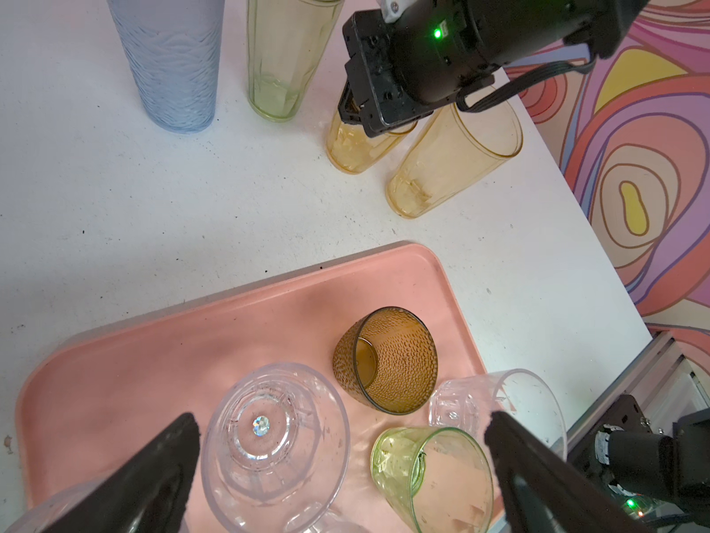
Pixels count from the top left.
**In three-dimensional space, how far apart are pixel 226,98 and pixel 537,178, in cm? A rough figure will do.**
The actual distance between pixel 226,98 and pixel 537,178 is close to 51 cm.

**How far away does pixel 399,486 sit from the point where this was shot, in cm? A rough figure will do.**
Seen from the camera, pixel 399,486 lies at a depth of 22 cm.

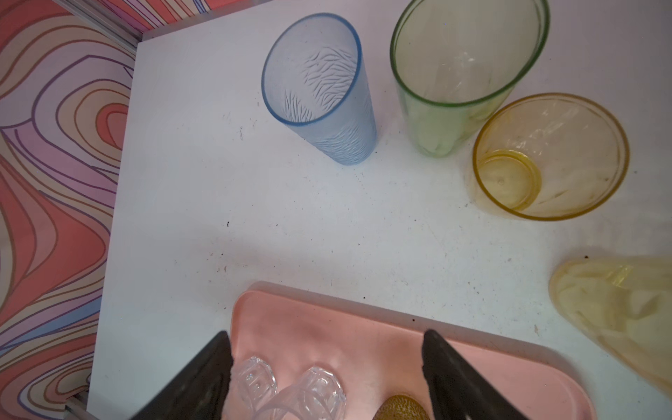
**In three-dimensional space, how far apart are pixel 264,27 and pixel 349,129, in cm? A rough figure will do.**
The actual distance between pixel 264,27 and pixel 349,129 is close to 30 cm.

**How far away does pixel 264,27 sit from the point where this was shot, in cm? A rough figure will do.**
Seen from the camera, pixel 264,27 lies at a depth of 38 cm.

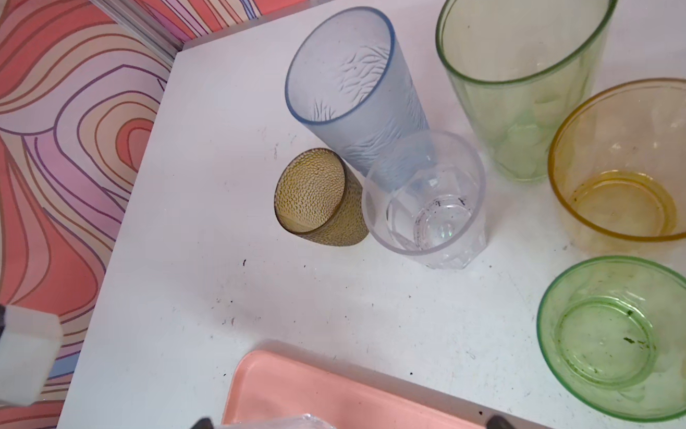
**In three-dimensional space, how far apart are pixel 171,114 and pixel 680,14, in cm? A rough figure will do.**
The actual distance between pixel 171,114 and pixel 680,14 is close to 64 cm.

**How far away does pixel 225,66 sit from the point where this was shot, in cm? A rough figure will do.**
Seen from the camera, pixel 225,66 lies at a depth of 57 cm.

